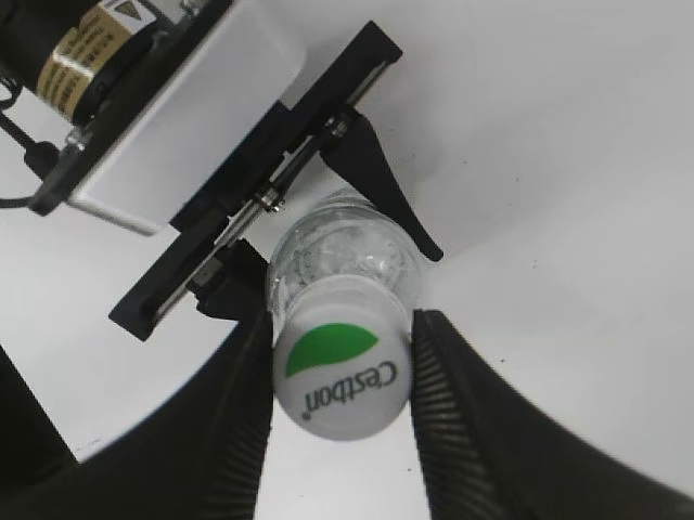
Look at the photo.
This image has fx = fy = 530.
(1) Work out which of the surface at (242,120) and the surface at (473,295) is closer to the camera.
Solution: The surface at (242,120).
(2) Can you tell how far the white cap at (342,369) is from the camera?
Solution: 10.2 centimeters.
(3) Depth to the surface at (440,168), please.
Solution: 27.4 centimeters.
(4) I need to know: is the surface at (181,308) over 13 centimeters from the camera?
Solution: Yep.
